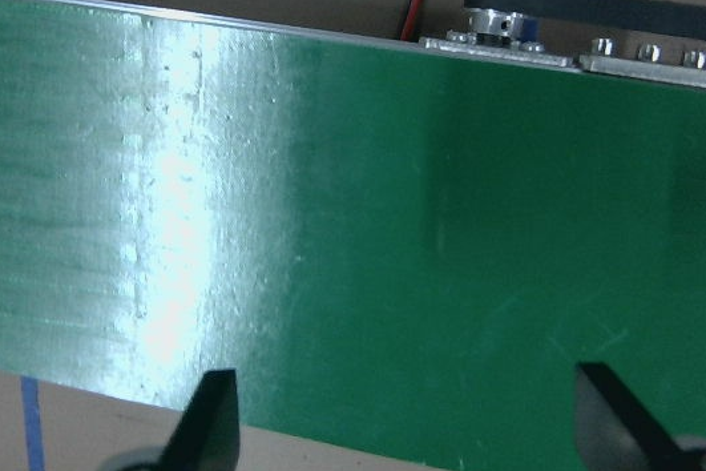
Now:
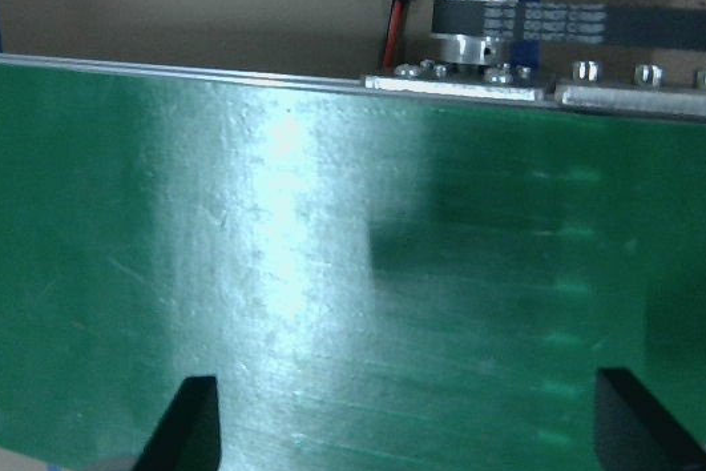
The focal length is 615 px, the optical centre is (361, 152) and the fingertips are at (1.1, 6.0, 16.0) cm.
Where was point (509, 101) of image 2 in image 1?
[547, 66]
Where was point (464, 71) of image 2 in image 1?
[489, 40]
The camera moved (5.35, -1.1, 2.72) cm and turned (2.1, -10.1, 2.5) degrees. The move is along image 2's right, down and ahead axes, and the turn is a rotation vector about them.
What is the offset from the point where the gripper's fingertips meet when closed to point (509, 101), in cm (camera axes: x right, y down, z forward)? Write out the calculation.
In image 1: (547, 66)
Lens distortion: small
Without the rotation = (547, 66) rotated by (-2.1, 10.1, -2.5) degrees = (668, 72)
Shift in x = 668 - 509 = 159 px
Pixels from centre = 668 - 361 = 307 px
Depth = (focal length × move right - pixels from centre × move ahead) / shift = (615 × 5.35 - 307 × 2.72) / 159 = (3290.25 - 835.04) / 159 = 2455.21 / 159 = 15.4 cm
Right of the camera = (x - centre x) × depth / focal length = (509 - 361) × 15.4 / 615 = 3.7 cm
Down from the camera = (y - centre y) × depth / focal length = (101 - 152) × 15.4 / 615 = -1.3 cm
From the fingertips = (right, down, depth) - fingertips = (3.7, -1.3, 15.4) - (1.1, 6.0, 16.0) = (2.6, -7.3, -0.6) cm
Would closing now pinch that exact spot? no
